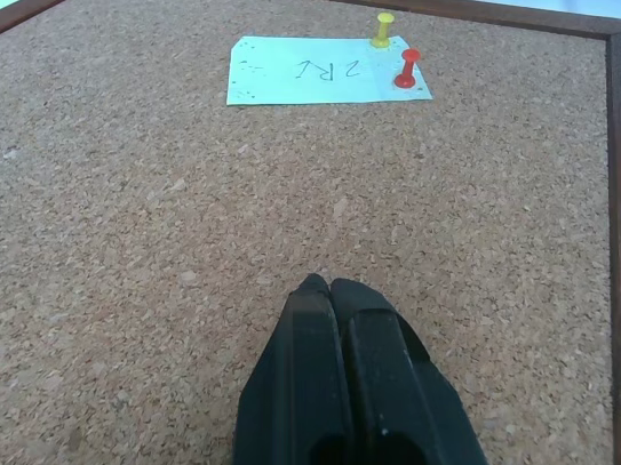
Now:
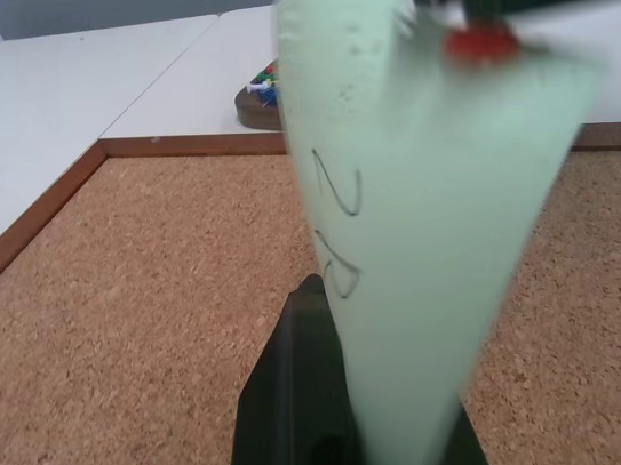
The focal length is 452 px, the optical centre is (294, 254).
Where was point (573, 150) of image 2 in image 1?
[540, 29]
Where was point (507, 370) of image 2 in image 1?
[411, 150]
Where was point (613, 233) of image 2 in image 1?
[542, 86]
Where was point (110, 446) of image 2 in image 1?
[69, 147]
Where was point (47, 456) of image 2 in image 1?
[15, 147]
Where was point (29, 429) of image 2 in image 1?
[4, 130]
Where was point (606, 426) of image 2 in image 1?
[472, 191]
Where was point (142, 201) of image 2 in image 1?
[143, 5]
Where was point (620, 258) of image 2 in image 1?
[539, 102]
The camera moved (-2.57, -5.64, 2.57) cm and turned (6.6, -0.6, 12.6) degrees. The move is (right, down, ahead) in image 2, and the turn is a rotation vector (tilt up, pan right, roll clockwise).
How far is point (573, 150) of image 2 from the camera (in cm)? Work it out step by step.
In image 1: (540, 29)
Lens distortion: small
With the camera's turn undone = (540, 29) rotated by (-6.6, 0.6, -12.6) degrees = (486, 44)
Parallax in y = 44 - 150 = -106 px
Pixels from centre = 44 - 254 = -210 px
Depth = (focal length * move down - pixels from centre * move ahead) / parallax = (452 * (-5.64) - (-210) * 2.57) / (-106) = (-2549.28 - (-539.7)) / (-106) = -2009.58 / (-106) = 19.0 cm
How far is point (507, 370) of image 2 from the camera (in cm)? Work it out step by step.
In image 1: (411, 150)
Lens distortion: small
With the camera's turn undone = (411, 150) rotated by (-6.6, 0.6, -12.6) degrees = (394, 180)
Parallax in y = 180 - 370 = -190 px
Pixels from centre = 180 - 254 = -74 px
Depth = (focal length * move down - pixels from centre * move ahead) / parallax = (452 * (-5.64) - (-74) * 2.57) / (-190) = (-2549.28 - (-190.18)) / (-190) = -2359.1 / (-190) = 12.4 cm
